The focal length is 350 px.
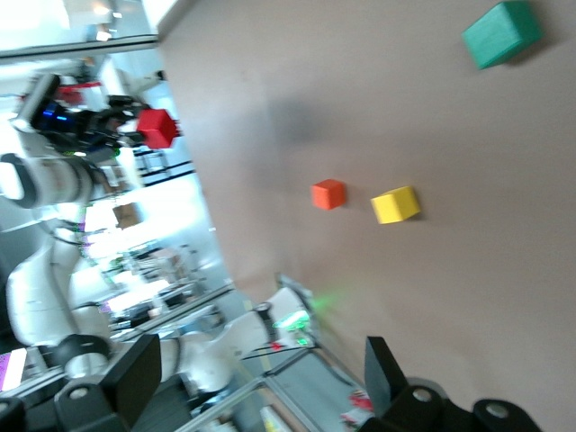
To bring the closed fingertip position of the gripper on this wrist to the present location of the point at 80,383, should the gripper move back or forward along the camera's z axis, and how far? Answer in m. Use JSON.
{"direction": "back", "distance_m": 0.055}

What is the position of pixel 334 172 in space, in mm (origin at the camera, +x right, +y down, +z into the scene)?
(96, -99, 766)

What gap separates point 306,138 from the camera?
2.642ft

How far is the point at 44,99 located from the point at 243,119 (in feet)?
1.781

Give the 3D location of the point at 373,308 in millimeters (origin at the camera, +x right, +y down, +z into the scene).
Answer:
(198, 215, 825)

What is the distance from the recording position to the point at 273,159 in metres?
0.967

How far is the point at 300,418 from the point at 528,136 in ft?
3.366

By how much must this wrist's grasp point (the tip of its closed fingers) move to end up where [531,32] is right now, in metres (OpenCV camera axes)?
(0.270, -0.258, 0.207)

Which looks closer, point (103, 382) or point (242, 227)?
point (103, 382)

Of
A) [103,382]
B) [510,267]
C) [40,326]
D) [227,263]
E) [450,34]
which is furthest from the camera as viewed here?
[227,263]

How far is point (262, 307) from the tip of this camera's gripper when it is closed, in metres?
0.973

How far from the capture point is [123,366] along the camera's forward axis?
4.82 inches

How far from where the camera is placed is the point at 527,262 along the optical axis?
19.01 inches

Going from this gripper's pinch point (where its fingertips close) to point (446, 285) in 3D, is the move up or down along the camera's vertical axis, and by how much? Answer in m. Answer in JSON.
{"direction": "down", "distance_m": 0.062}

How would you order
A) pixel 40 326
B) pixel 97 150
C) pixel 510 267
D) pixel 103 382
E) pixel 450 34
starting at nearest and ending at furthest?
pixel 103 382 < pixel 450 34 < pixel 510 267 < pixel 97 150 < pixel 40 326

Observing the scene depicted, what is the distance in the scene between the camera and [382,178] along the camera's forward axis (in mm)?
653

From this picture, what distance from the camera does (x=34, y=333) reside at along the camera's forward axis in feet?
2.224

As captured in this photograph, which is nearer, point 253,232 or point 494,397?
point 494,397

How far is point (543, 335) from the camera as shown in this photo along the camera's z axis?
502 mm

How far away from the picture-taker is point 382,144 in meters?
0.624

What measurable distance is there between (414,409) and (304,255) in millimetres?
915

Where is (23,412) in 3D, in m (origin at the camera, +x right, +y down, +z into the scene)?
(-0.079, 0.058, 0.103)

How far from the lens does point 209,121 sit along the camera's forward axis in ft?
4.092

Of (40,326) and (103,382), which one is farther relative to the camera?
(40,326)

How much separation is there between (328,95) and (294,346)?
31.32 inches

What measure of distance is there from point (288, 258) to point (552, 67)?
32.96 inches

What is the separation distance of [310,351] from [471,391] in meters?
0.632
